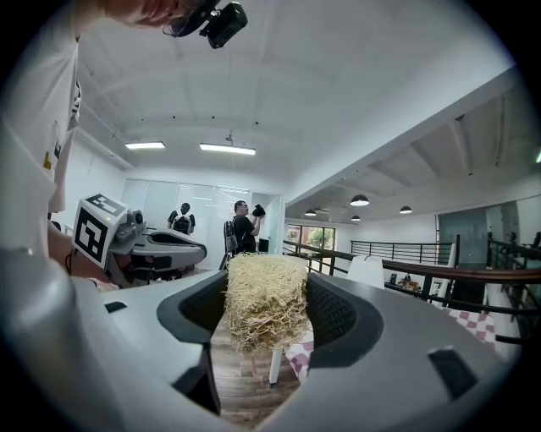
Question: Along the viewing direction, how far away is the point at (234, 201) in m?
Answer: 3.76

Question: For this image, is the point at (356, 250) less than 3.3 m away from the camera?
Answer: no

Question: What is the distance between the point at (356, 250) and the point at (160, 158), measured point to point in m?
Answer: 11.09

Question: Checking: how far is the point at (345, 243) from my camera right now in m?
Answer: 7.79

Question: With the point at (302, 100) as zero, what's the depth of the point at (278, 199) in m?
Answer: 2.07

